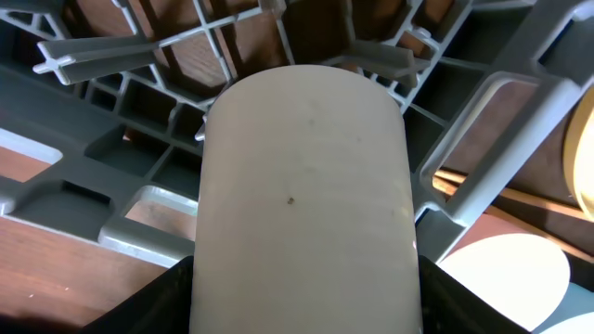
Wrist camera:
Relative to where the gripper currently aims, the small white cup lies 3 mm right and 35 mm up.
